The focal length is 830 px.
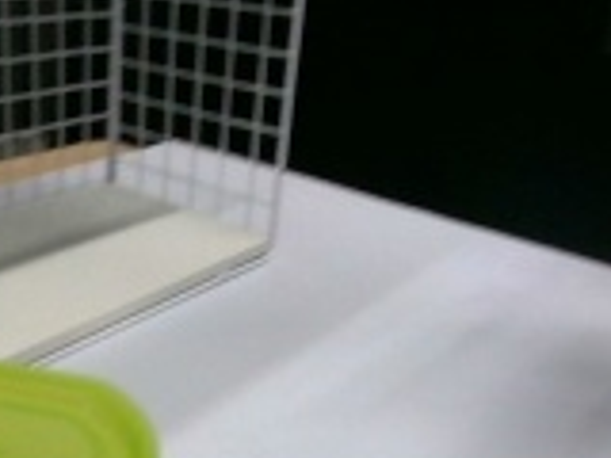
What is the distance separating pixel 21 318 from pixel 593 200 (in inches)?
40.68

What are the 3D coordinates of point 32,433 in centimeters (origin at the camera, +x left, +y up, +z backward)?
(9.0, -6.8, -26.1)

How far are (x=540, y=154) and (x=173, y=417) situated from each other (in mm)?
1042

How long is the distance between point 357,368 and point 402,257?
0.174 metres

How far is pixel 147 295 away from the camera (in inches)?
18.71

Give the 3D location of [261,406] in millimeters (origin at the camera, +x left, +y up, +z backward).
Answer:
(23, -88, -413)

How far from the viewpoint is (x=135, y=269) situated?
50.5 cm

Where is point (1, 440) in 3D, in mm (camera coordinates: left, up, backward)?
(98, -69, -256)

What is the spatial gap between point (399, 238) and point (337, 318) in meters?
0.156

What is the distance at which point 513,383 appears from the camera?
474 millimetres

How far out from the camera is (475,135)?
1.383 meters

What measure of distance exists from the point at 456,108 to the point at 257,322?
96.7 cm

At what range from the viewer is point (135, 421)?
27.2cm

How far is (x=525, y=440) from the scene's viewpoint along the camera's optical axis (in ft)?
1.394

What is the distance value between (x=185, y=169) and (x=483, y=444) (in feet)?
1.306

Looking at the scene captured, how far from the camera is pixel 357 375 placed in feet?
1.493

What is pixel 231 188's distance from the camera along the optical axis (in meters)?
0.704

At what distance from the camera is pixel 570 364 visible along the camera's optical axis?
507mm
